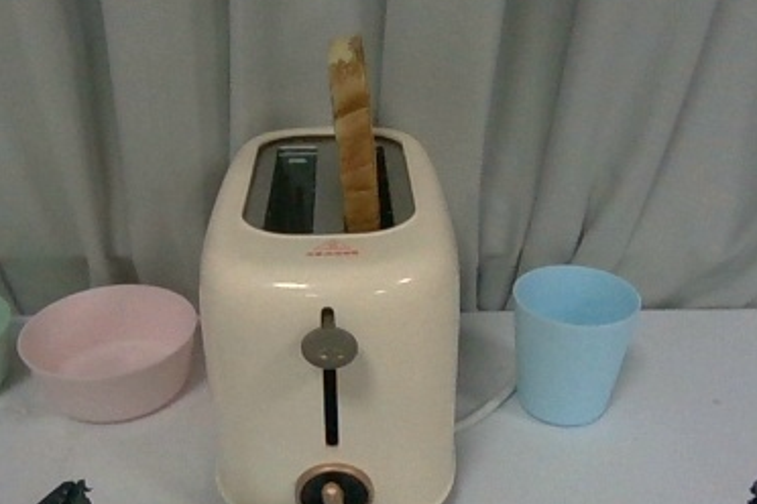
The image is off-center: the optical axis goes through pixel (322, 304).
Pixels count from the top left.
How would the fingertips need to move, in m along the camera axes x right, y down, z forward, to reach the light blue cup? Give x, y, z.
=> 0.130, 0.011, 0.382
